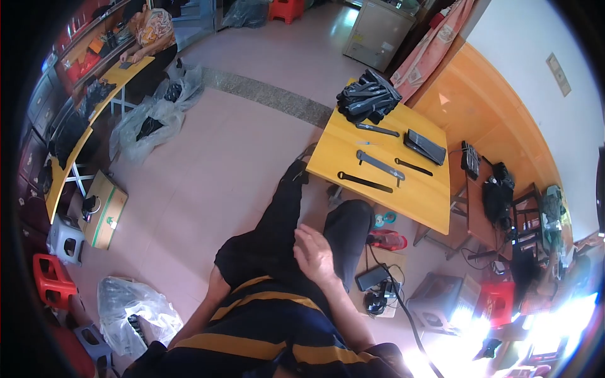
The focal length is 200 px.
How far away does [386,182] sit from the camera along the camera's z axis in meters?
0.632

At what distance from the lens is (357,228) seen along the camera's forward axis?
53.5 centimetres

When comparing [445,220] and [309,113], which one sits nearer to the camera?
[445,220]

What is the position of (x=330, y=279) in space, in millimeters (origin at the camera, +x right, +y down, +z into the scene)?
(36, 214, 430)

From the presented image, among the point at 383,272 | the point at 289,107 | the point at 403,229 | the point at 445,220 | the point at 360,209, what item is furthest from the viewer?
the point at 289,107

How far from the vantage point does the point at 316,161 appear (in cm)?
60.6

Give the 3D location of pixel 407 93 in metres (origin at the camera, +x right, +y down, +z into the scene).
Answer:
(0.497, -0.521, 0.875)

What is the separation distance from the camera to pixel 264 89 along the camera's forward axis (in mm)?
1325

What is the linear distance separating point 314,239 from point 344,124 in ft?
1.436

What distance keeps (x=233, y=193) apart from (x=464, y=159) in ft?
3.994

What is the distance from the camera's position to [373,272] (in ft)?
2.517

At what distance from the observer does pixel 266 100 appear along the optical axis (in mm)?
1291

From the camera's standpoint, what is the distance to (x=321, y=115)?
1347 millimetres

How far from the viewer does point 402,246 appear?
87.4cm

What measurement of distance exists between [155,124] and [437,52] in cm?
171.6

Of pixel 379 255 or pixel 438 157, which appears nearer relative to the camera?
pixel 438 157

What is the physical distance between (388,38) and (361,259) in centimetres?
197.9

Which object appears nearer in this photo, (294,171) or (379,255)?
(379,255)

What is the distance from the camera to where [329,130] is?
25.99 inches

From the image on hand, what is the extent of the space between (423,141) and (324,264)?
0.625 m

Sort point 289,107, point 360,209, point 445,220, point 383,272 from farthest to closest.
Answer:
1. point 289,107
2. point 383,272
3. point 445,220
4. point 360,209

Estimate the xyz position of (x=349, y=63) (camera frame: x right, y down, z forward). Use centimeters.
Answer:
(36.0, -136.2, 174.4)

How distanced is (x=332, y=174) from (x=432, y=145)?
1.527 feet
